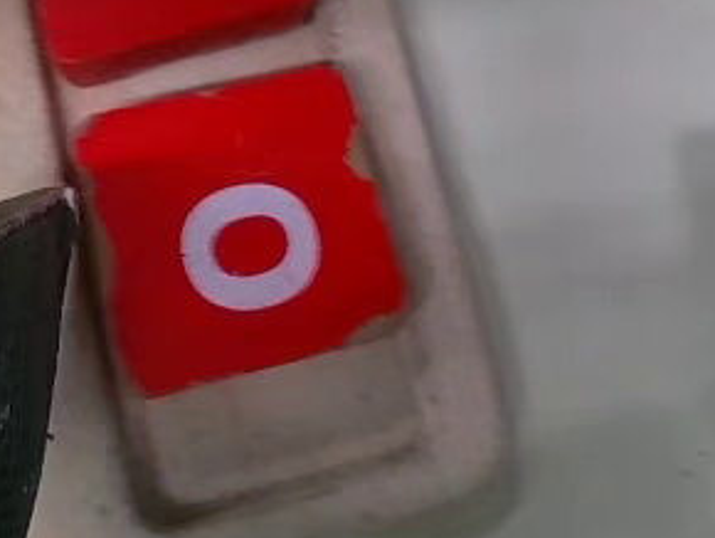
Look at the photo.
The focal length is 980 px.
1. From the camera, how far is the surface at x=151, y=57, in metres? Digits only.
0.108
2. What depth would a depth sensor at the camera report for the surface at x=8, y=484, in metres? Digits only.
0.082
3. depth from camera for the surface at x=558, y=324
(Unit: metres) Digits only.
0.117
